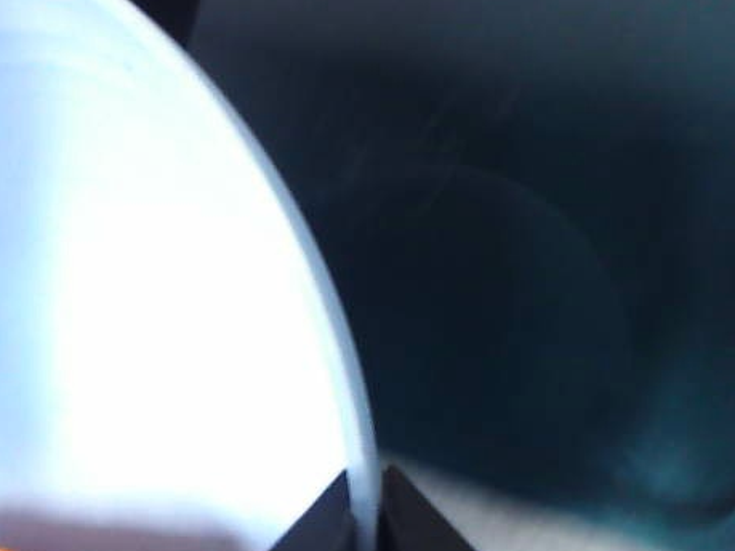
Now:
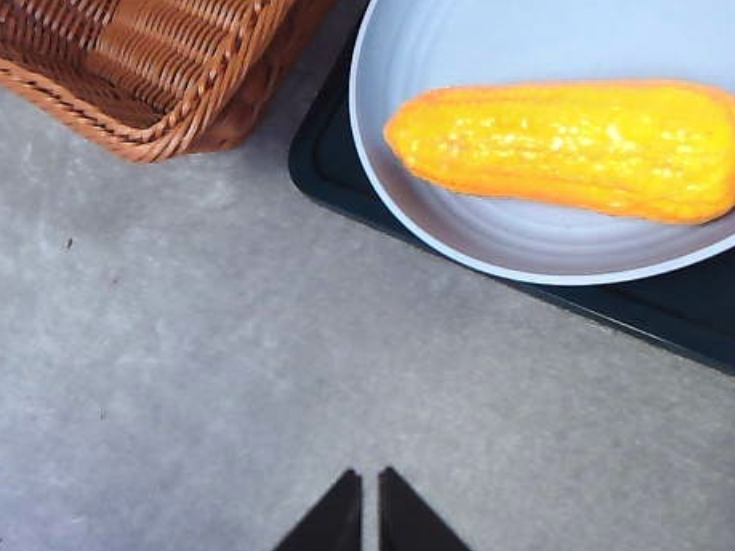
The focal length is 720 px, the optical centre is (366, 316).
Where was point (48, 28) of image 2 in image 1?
out of view
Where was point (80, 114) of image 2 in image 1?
out of view
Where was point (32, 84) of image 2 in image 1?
out of view
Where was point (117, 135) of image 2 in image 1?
out of view
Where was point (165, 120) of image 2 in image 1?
out of view
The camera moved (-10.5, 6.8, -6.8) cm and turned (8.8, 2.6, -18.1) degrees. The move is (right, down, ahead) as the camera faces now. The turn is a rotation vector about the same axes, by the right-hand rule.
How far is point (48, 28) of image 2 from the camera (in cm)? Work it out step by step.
Same point in image 1: out of view, so can't triangulate
Depth by eye ≈ 40.2 cm
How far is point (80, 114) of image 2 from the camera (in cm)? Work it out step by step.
Same point in image 1: out of view, so can't triangulate
Depth by eye ≈ 32.4 cm
